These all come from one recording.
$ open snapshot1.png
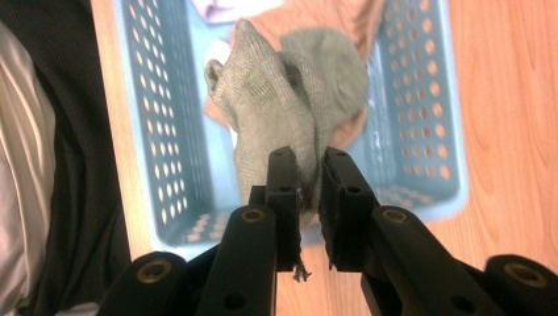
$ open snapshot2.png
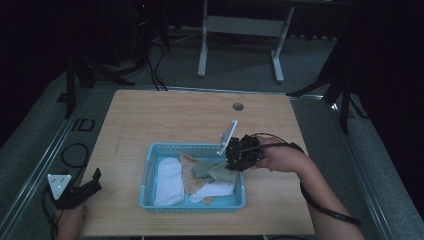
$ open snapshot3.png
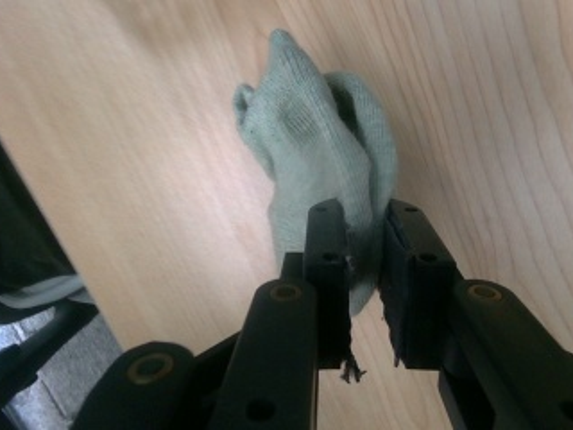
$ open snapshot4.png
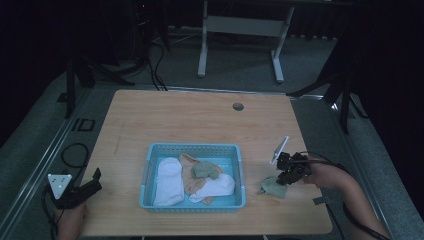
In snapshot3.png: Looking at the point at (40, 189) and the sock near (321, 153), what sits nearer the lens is the sock near (321, 153).
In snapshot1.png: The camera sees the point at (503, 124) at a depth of 28.1 centimetres.
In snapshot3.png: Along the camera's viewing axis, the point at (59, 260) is 28.2 centimetres out.
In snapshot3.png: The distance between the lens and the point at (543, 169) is 15.8 centimetres.
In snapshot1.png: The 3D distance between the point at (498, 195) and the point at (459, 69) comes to 13.2 centimetres.
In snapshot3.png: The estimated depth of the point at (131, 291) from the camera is 19.6 centimetres.
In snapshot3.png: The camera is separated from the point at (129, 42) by 17.1 centimetres.
